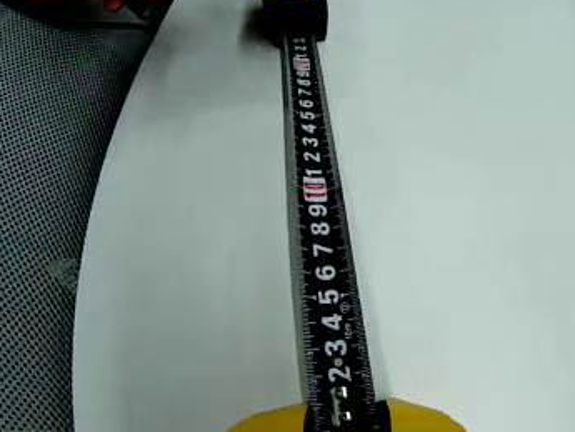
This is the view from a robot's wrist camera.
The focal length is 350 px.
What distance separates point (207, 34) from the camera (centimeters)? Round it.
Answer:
27
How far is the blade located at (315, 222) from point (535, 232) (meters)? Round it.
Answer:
0.10
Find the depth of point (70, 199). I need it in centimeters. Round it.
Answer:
22
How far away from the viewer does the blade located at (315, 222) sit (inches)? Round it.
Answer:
6
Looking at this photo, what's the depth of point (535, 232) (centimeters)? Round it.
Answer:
14
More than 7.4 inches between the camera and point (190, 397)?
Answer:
no
